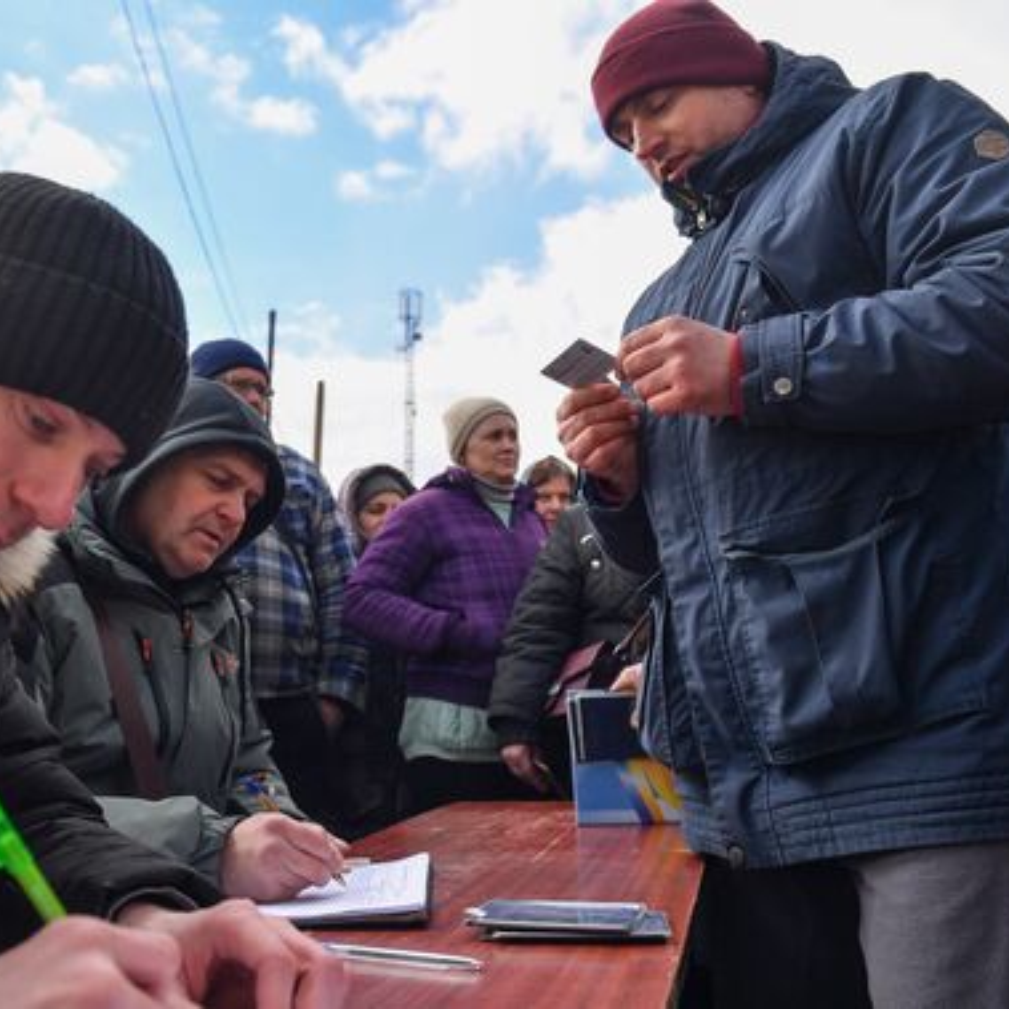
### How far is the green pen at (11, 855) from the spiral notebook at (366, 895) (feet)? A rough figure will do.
2ft

